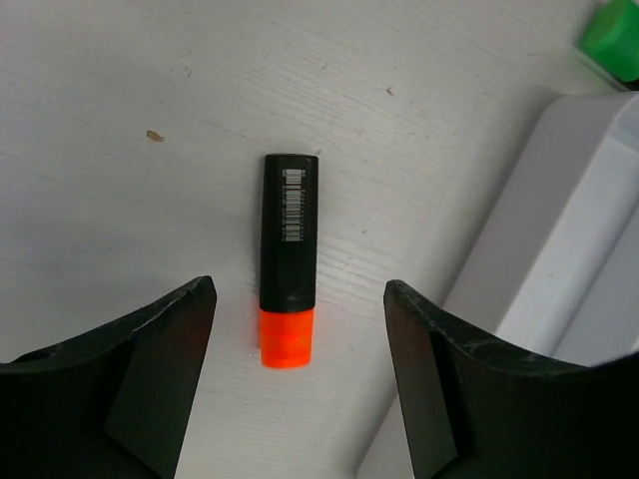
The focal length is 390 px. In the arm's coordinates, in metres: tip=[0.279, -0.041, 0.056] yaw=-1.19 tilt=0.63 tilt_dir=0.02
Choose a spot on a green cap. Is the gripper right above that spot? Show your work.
Green cap: at (611, 39)
Going straight down, the gripper lands at: (286, 265)
Error right in the image ≈ 0.152 m
Error up in the image ≈ 0.097 m
Image right, in the arm's axes = (cos(yaw), sin(yaw)) = (cos(-1.19), sin(-1.19)) = (0.372, -0.928)
Image up, in the arm's axes = (-sin(yaw), cos(yaw)) = (0.928, 0.372)
Move = error right × image right + error up × image up = 0.152 × (0.372, -0.928) + 0.097 × (0.928, 0.372) = (0.147, -0.105) m
New position = tip + move = (0.279, -0.041) + (0.147, -0.105) = (0.426, -0.146) m
Length of the move = √(0.147² + (-0.105)²) = 0.181 m
Lined up (within 0.02 m)? 0.181 ≥ 0.02, so no
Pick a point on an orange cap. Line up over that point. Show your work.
Orange cap: at (285, 331)
Going straight down, the gripper lands at: (286, 265)
Error right in the image ≈ -0.001 m
Error up in the image ≈ -0.033 m
Image right, in the arm's axes = (cos(yaw), sin(yaw)) = (cos(-1.19), sin(-1.19)) = (0.372, -0.928)
Image up, in the arm's axes = (-sin(yaw), cos(yaw)) = (0.928, 0.372)
Move = error right × image right + error up × image up = -0.001 × (0.372, -0.928) + (-0.033) × (0.928, 0.372) = (-0.031, -0.011) m
New position = tip + move = (0.279, -0.041) + (-0.031, -0.011) = (0.248, -0.052) m
Length of the move = √((-0.031)² + (-0.011)²) = 0.033 m
Lined up already (within 0.02 m)? 0.033 ≥ 0.02, so no
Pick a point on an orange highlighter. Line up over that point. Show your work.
Orange highlighter: at (290, 200)
Going straight down, the gripper lands at: (286, 265)
Error right in the image ≈ 0.003 m
Error up in the image ≈ 0.029 m
Image right, in the arm's axes = (cos(yaw), sin(yaw)) = (cos(-1.19), sin(-1.19)) = (0.372, -0.928)
Image up, in the arm's axes = (-sin(yaw), cos(yaw)) = (0.928, 0.372)
Move = error right × image right + error up × image up = 0.003 × (0.372, -0.928) + 0.029 × (0.928, 0.372) = (0.028, 0.008) m
New position = tip + move = (0.279, -0.041) + (0.028, 0.008) = (0.307, -0.033) m
Length of the move = √(0.028² + 0.008²) = 0.029 m
Lined up already (within 0.02 m)? 0.029 ≥ 0.02, so no
